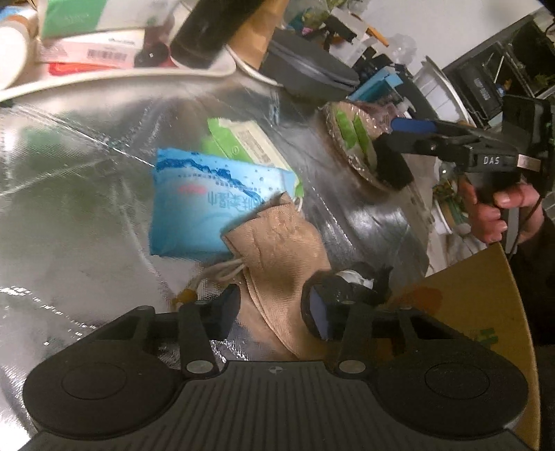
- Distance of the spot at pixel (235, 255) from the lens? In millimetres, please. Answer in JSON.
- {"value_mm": 166}
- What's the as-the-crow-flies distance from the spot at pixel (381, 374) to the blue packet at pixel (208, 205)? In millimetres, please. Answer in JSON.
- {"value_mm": 149}
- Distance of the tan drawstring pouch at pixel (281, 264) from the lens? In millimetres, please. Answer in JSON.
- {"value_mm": 178}
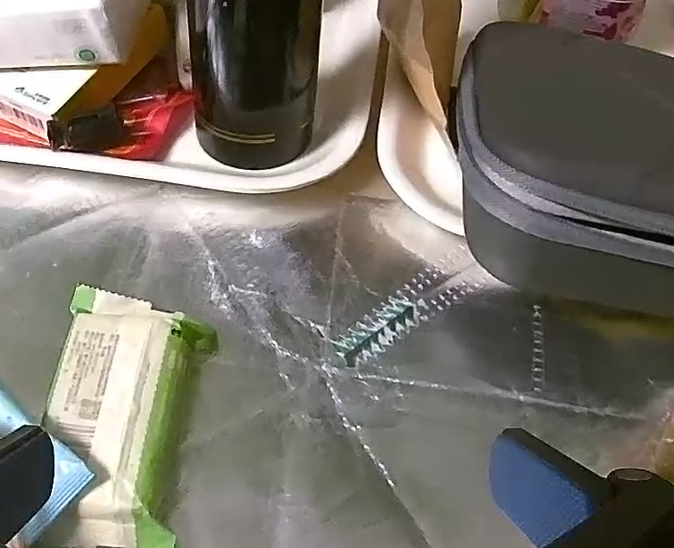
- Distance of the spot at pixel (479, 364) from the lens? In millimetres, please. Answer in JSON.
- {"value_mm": 289}
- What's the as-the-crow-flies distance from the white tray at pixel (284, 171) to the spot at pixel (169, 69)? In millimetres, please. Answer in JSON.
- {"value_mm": 100}
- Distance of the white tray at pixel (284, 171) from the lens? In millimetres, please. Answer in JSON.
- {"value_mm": 333}
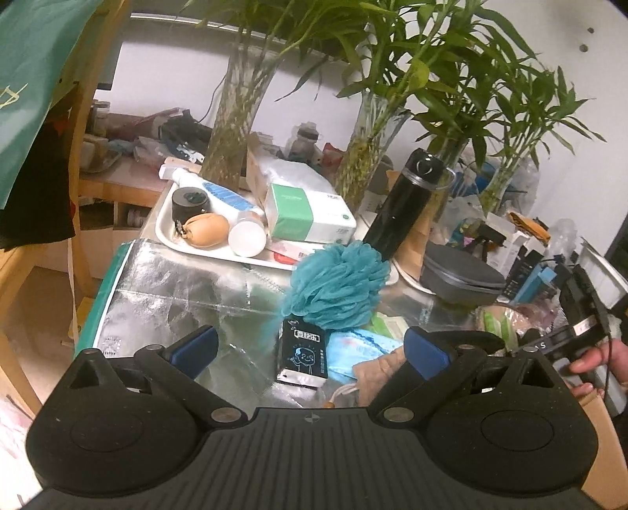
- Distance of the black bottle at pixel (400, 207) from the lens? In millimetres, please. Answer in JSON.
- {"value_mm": 448}
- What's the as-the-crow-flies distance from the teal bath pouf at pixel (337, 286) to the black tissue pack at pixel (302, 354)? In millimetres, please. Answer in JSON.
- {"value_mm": 82}
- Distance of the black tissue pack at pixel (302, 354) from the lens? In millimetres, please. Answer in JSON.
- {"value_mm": 290}
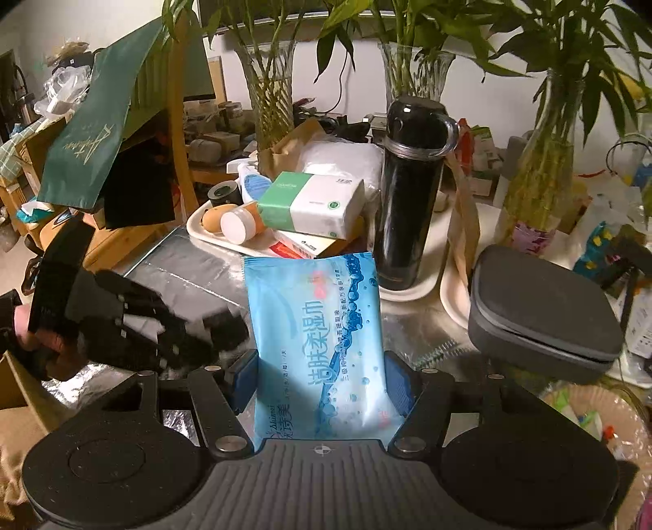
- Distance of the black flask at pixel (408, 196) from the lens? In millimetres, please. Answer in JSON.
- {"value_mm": 302}
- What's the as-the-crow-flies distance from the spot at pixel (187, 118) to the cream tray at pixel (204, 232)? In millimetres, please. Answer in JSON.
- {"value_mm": 859}
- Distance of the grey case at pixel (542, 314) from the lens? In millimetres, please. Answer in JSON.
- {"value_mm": 261}
